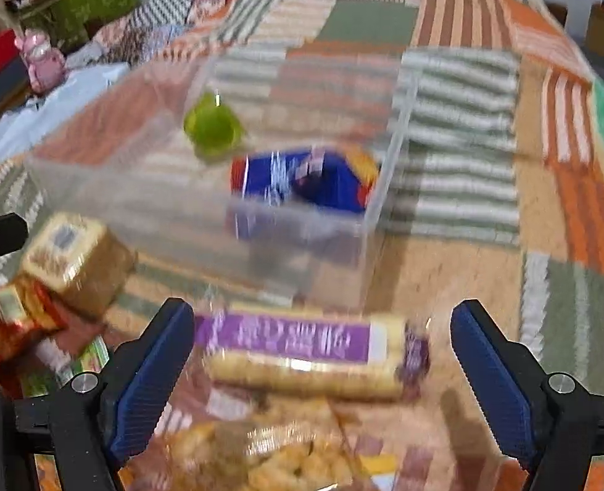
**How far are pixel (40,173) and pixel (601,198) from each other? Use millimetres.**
It's about 424 mm.

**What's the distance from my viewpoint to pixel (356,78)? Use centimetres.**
27.9 cm from the camera.

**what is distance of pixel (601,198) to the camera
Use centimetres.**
Depth: 22.9 cm.

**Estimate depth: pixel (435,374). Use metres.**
I'd say 0.175 m.

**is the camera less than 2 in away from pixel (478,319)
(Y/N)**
N

